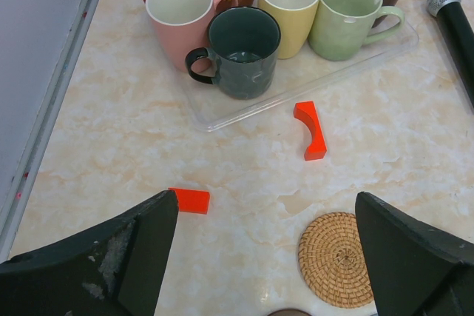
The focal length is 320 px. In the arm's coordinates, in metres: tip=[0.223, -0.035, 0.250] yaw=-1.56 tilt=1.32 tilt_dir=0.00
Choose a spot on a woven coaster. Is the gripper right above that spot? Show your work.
Woven coaster: pixel (331, 262)
Spot straight below the gripper: (254, 267)
Gap right in the image ≈ 0.088 m
Gap up in the image ≈ 0.005 m
Image right, in the arm's axes = (cos(yaw), sin(yaw)) = (cos(-1.56), sin(-1.56)) = (0.011, -1.000)
Image up, in the arm's axes = (-sin(yaw), cos(yaw)) = (1.000, 0.011)
Move = gap right · image right + gap up · image up = 0.088 · (0.011, -1.000) + 0.005 · (1.000, 0.011) = (0.006, -0.088) m
Target = tip + move = (0.223, -0.035) + (0.006, -0.088) = (0.229, -0.123) m
Length of the move = √(0.006² + (-0.088)²) = 0.088 m
Lined up (within 0.02 m)? 0.088 ≥ 0.02, so no
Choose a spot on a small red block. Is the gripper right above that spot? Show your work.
Small red block: pixel (194, 199)
Spot straight below the gripper: (254, 267)
Gap right in the image ≈ -0.073 m
Gap up in the image ≈ 0.075 m
Image right, in the arm's axes = (cos(yaw), sin(yaw)) = (cos(-1.56), sin(-1.56)) = (0.011, -1.000)
Image up, in the arm's axes = (-sin(yaw), cos(yaw)) = (1.000, 0.011)
Move = gap right · image right + gap up · image up = -0.073 · (0.011, -1.000) + 0.075 · (1.000, 0.011) = (0.074, 0.074) m
Target = tip + move = (0.223, -0.035) + (0.074, 0.074) = (0.297, 0.039) m
Length of the move = √(0.074² + 0.074²) = 0.105 m
Lined up (within 0.02 m)? 0.105 ≥ 0.02, so no
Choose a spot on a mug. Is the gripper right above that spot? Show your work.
Mug: pixel (242, 31)
Spot straight below the gripper: (254, 267)
Gap right in the image ≈ -0.023 m
Gap up in the image ≈ 0.295 m
Image right, in the arm's axes = (cos(yaw), sin(yaw)) = (cos(-1.56), sin(-1.56)) = (0.011, -1.000)
Image up, in the arm's axes = (-sin(yaw), cos(yaw)) = (1.000, 0.011)
Move = gap right · image right + gap up · image up = -0.023 · (0.011, -1.000) + 0.295 · (1.000, 0.011) = (0.295, 0.026) m
Target = tip + move = (0.223, -0.035) + (0.295, 0.026) = (0.518, -0.009) m
Length of the move = √(0.295² + 0.026²) = 0.296 m
Lined up (within 0.02 m)? 0.296 ≥ 0.02, so no
